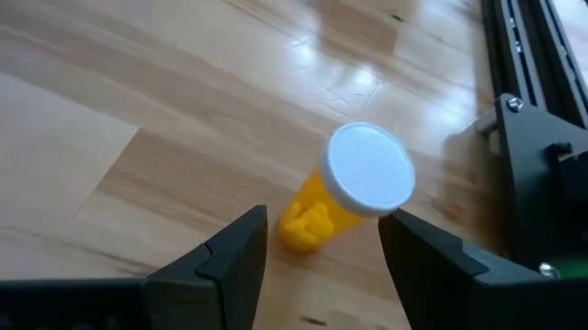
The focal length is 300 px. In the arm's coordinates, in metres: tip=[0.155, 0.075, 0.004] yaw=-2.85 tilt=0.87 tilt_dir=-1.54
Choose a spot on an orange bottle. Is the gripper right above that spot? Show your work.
Orange bottle: pixel (354, 192)
Spot straight below the gripper: (328, 216)
Gap right in the picture ≈ -0.008 m (as if seen from straight overhead; perspective puts the point's pixel right of the landing spot)
Gap up in the picture ≈ -0.005 m (as if seen from straight overhead; perspective puts the point's pixel above the landing spot)
Picture right, in the arm's axes = (cos(yaw), sin(yaw)) = (cos(-2.85), sin(-2.85)) = (-0.958, -0.287)
Picture up, in the arm's axes = (-sin(yaw), cos(yaw)) = (0.287, -0.958)
Move = gap right × picture right + gap up × picture up = -0.008 × (-0.958, -0.287) + (-0.005) × (0.287, -0.958) = (0.006, 0.007) m
Target = tip + move = (0.155, 0.075) + (0.006, 0.007) = (0.161, 0.082) m
Distance to move = √(0.006² + 0.007²) = 0.009 m
Lined up (within 0.02 m)? 0.009 < 0.02, so yes
